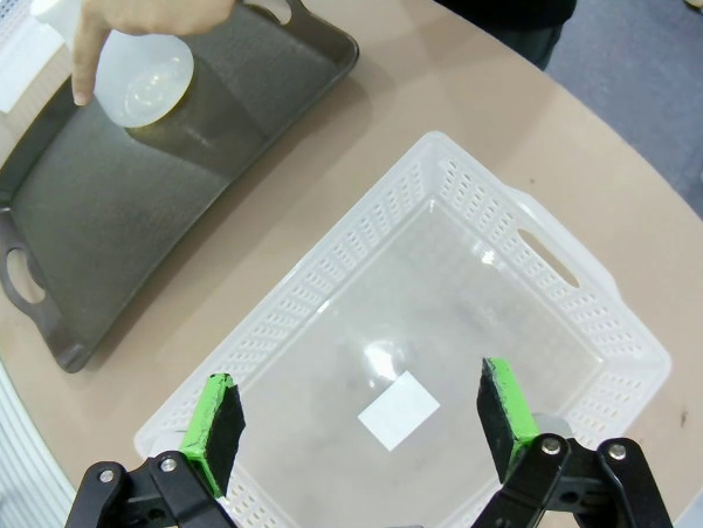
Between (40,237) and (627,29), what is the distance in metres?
1.92

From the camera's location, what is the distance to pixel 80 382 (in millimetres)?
343

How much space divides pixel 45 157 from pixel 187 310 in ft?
0.93

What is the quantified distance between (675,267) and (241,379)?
0.37 metres

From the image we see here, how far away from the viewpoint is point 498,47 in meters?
0.34

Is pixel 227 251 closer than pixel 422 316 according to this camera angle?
No

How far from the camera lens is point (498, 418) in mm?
110

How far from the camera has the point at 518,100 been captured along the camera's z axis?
1.059 feet

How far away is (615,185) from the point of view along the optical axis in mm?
299

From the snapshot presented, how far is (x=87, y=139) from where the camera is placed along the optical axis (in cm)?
38.4

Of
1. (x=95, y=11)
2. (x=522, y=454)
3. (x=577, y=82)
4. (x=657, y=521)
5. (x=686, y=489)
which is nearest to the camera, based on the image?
(x=657, y=521)

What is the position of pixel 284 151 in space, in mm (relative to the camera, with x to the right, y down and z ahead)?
(-56, -95, 347)

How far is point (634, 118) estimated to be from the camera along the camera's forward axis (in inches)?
46.91

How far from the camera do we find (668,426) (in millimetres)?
259

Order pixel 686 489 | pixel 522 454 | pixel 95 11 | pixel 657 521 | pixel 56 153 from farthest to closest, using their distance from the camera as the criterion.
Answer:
pixel 56 153 > pixel 686 489 > pixel 95 11 > pixel 522 454 > pixel 657 521

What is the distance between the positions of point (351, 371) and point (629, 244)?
9.63 inches

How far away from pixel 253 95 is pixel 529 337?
1.013 ft

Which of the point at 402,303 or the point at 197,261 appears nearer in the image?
the point at 402,303

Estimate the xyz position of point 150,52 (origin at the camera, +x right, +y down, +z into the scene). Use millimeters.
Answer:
(-170, -181, 300)

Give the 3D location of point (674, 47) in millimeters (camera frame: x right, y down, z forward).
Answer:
(1330, -912, 1213)

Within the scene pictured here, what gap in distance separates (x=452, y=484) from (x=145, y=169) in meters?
0.38

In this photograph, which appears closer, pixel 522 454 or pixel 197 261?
pixel 522 454

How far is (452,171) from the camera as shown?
265 mm
